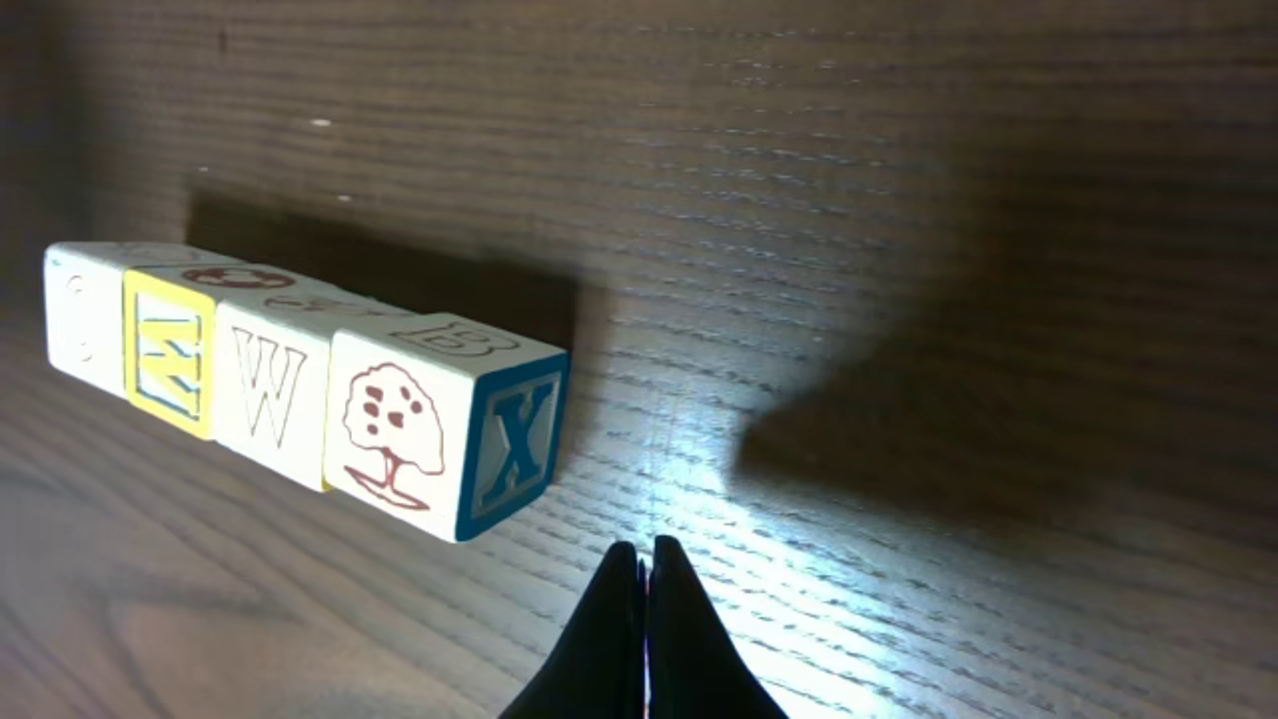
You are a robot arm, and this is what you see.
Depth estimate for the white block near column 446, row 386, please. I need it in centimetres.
10.1
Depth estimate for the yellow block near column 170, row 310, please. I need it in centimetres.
12.6
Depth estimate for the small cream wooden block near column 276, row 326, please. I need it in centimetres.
11.5
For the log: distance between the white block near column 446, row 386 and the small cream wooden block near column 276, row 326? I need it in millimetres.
38
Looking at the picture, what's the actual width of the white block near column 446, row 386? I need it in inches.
1.6
